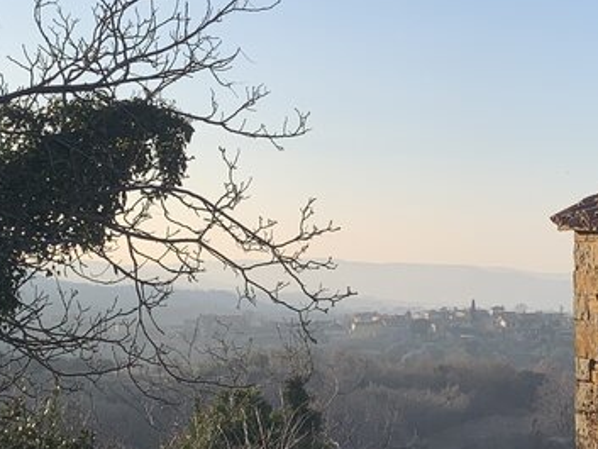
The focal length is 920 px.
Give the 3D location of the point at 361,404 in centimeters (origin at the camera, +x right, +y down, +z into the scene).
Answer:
(247, 705, 3602)

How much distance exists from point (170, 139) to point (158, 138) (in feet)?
0.24

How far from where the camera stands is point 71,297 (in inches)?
203

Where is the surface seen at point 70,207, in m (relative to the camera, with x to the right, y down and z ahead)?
(-1.34, -0.10, 5.61)

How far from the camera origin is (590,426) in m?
6.11

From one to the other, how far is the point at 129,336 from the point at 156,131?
53.1 inches

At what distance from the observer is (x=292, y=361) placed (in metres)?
7.86

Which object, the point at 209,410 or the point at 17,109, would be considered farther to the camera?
the point at 209,410

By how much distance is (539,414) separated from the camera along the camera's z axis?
144ft

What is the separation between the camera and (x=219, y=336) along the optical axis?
719cm

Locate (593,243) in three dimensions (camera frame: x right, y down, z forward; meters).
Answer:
(2.03, 0.13, 6.14)

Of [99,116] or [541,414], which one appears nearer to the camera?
[99,116]

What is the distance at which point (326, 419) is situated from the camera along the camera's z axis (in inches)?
472

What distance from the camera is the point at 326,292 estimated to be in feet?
17.2

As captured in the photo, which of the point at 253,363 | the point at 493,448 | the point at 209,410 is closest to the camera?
the point at 253,363

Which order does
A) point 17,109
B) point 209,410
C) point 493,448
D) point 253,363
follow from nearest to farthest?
1. point 17,109
2. point 253,363
3. point 209,410
4. point 493,448

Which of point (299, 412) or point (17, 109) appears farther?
point (299, 412)

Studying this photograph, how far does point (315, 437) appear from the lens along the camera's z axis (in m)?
11.0

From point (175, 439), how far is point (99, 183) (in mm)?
3266

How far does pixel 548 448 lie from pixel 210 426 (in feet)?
104

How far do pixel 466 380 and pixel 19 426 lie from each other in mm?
44634

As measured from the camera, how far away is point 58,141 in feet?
17.7

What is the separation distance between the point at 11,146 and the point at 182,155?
1.01 metres
